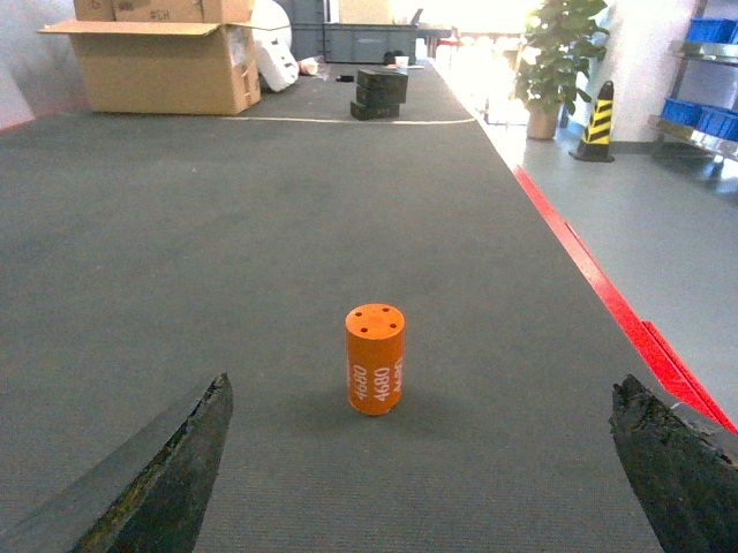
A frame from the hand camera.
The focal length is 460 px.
Could you figure out which of the spot at (93, 411) and the spot at (264, 144) is farther away? Reply in plain English. Answer: That would be the spot at (264, 144).
The spot at (563, 490) — depth? [centimetres] Reply in plain English. Answer: It's 31.5 cm away.
Estimate depth: the spot at (206, 427). [centimetres] Reply in plain English. Answer: The camera is 8.4 cm from the spot at (206, 427).
Give me the depth of the spot at (38, 142). [centimetres] Reply in plain English. Answer: The camera is 112.3 cm from the spot at (38, 142).
The spot at (127, 288) is how far from the camera? [centimetres] Reply in plain English. Answer: About 54.0 cm.
How far is the spot at (206, 427) away from the spot at (38, 142)? [centimetres] Reply in plain English. Answer: They're about 136.1 cm apart.
How distant is the spot at (326, 376) from the spot at (563, 490)? [centimetres] Reply in plain English. Answer: About 20.6 cm.
